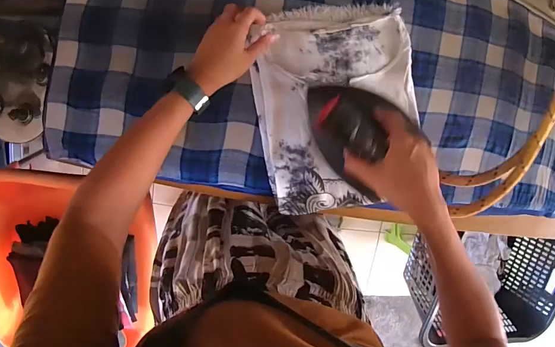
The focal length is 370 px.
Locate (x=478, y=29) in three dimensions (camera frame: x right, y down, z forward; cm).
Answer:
(34.8, -25.0, 53.2)

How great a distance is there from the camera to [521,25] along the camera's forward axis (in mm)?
532

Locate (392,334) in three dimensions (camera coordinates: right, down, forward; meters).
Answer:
(0.509, 0.750, 1.510)

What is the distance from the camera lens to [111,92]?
0.496m

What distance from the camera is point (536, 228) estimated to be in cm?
69.2

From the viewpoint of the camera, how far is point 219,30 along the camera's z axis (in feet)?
1.404

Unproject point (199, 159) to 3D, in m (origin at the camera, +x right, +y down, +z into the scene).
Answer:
(-0.113, -0.019, 0.523)

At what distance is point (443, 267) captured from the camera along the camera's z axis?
36.4 cm

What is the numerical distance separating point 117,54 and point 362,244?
118.8cm

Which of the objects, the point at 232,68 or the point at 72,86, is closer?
the point at 232,68

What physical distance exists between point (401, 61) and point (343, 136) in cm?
22.0

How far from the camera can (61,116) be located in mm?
491

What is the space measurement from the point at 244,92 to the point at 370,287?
1.185m

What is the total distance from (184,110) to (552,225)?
821 millimetres

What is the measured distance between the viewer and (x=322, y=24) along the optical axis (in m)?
0.496

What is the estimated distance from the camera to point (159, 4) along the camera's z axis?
1.577ft

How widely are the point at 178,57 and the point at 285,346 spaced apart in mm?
422

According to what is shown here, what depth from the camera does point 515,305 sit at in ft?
3.167

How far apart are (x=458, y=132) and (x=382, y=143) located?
25.0 cm
